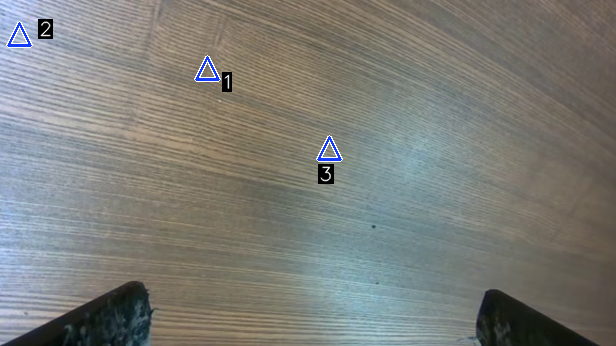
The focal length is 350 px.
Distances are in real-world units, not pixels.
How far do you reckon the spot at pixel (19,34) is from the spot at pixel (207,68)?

9.7 centimetres

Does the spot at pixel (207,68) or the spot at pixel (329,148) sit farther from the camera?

the spot at pixel (329,148)

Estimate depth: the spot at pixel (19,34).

19.2 centimetres

